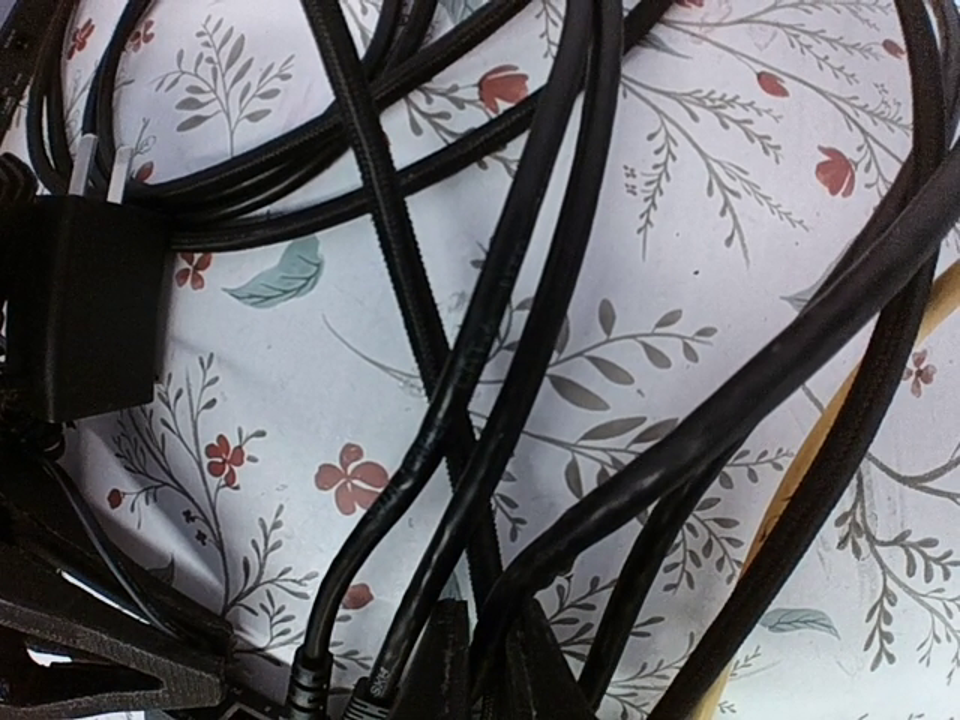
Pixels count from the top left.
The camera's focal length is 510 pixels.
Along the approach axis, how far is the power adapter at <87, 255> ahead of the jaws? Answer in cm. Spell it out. Three centimetres.
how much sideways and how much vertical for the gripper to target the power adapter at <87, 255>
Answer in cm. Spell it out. Left by nine centimetres; up by seven centimetres.
